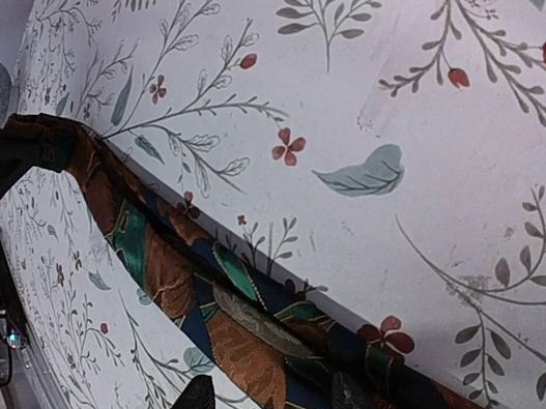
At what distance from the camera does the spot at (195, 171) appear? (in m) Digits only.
0.142
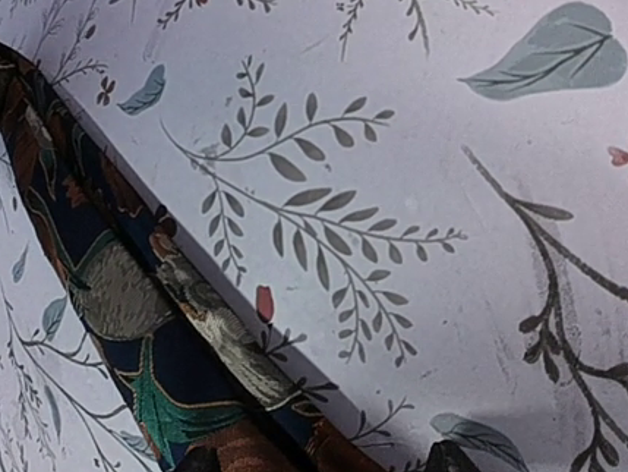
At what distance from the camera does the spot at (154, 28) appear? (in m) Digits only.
0.162
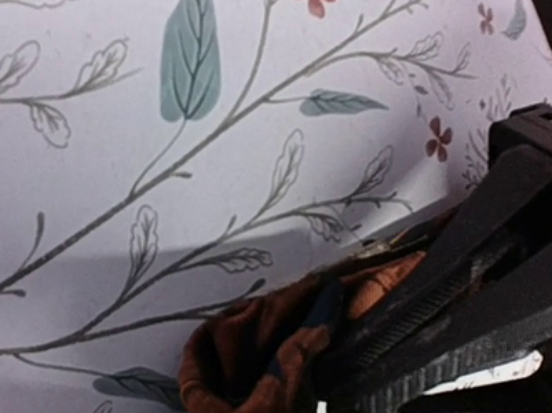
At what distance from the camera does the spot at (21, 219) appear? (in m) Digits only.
0.072
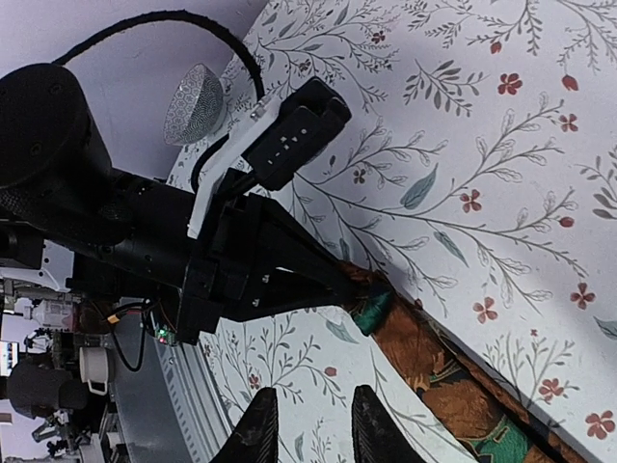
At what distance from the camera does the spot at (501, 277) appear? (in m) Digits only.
0.155
